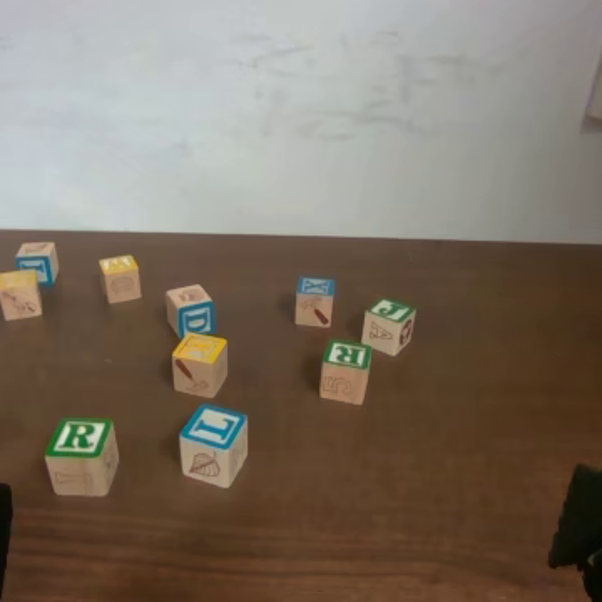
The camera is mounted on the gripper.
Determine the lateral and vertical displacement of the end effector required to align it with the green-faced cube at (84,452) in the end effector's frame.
Go 9.6 centimetres to the left and 12.6 centimetres down.
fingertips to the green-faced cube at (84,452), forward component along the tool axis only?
The green-faced cube at (84,452): 16.0 centimetres.
